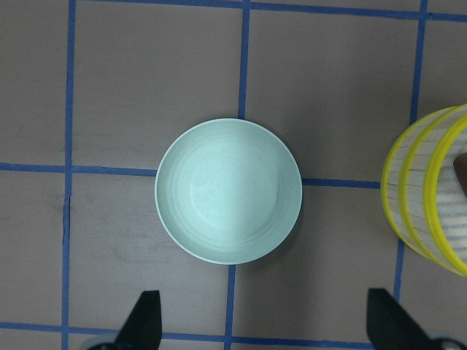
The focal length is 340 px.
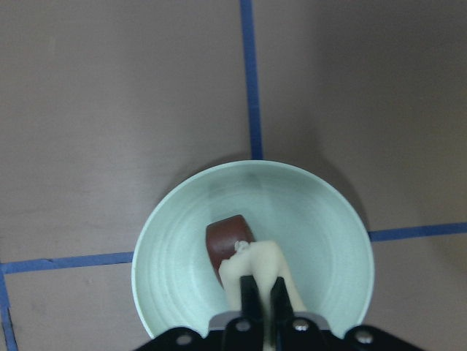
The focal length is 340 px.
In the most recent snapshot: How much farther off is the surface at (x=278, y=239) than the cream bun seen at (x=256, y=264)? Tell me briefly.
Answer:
The gap is 5.3 inches.
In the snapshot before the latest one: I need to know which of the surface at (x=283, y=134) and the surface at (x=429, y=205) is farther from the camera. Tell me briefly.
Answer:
The surface at (x=283, y=134) is deeper.
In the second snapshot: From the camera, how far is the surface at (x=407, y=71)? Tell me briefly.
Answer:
About 10.9 inches.
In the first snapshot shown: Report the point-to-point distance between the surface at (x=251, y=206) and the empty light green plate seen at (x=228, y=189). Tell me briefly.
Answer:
Just about 1.6 inches.
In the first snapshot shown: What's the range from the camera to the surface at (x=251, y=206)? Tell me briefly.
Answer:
The surface at (x=251, y=206) sits about 18.9 inches away.
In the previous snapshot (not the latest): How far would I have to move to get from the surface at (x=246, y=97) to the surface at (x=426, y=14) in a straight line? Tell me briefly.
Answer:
Around 10.9 inches, point to point.
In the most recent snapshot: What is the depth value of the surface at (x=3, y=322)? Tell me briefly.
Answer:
That's 12.2 inches.
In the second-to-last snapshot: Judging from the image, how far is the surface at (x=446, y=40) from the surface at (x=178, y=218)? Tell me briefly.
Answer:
About 17.8 inches apart.
